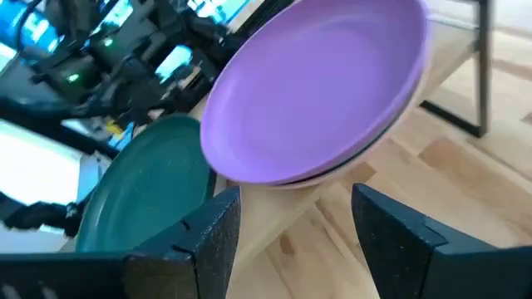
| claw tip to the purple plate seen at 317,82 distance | 154 millimeters. |
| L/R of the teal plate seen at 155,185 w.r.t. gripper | Left. |
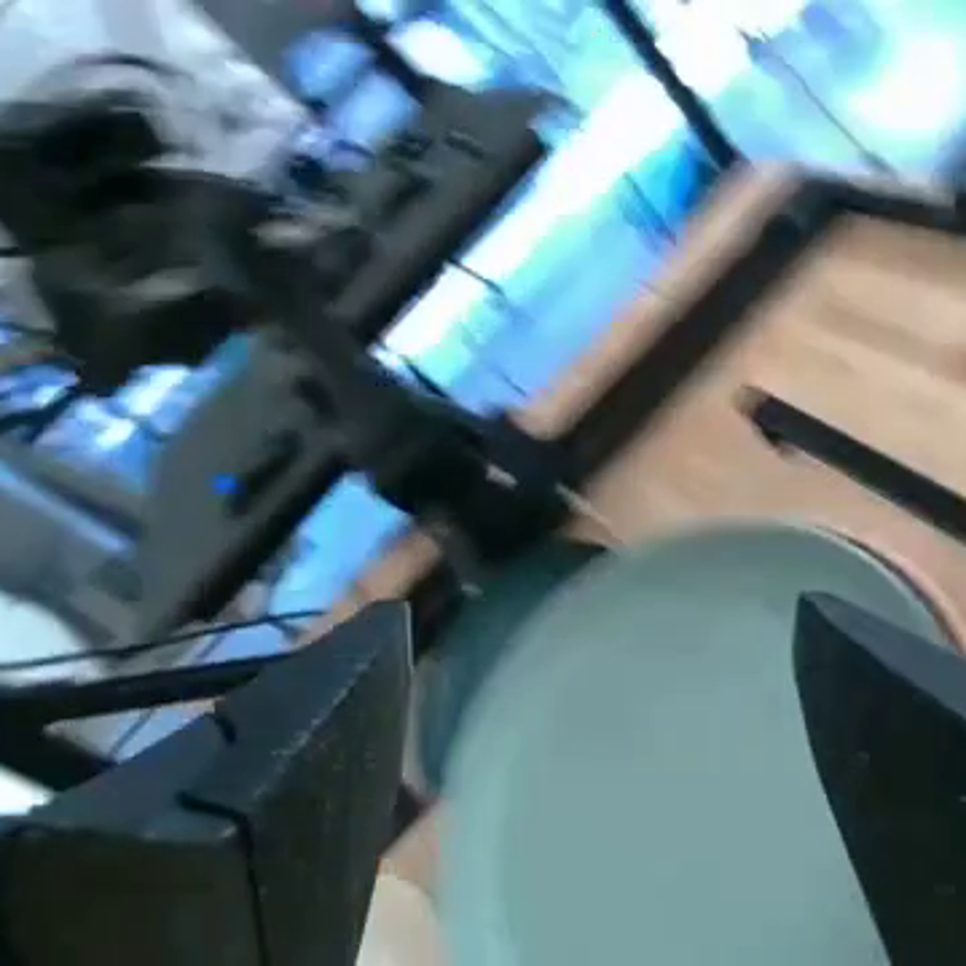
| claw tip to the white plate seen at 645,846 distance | 209 millimeters. |
